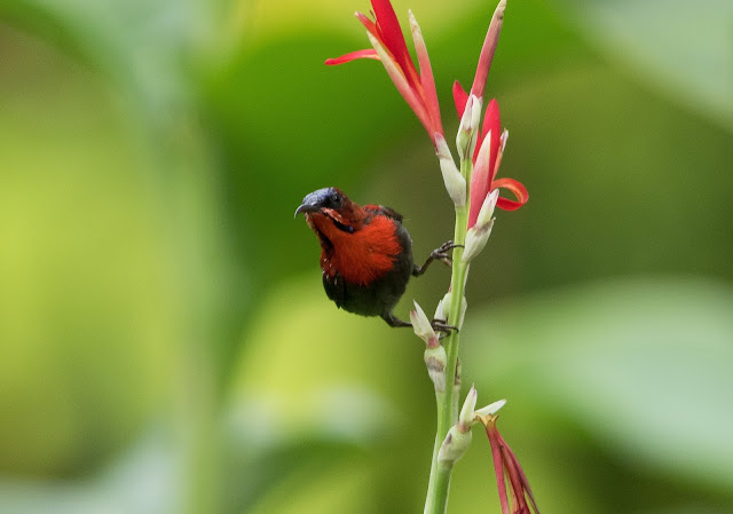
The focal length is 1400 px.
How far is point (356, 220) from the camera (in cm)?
59.5
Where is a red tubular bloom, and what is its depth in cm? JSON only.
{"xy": [489, 160], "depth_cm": 54.2}
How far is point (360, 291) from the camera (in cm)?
59.2
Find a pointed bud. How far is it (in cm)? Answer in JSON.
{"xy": [481, 226], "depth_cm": 52.0}
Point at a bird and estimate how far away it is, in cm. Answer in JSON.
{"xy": [365, 254], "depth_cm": 59.1}
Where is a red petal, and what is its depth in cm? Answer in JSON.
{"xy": [426, 79], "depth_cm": 54.1}
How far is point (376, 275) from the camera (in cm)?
58.8
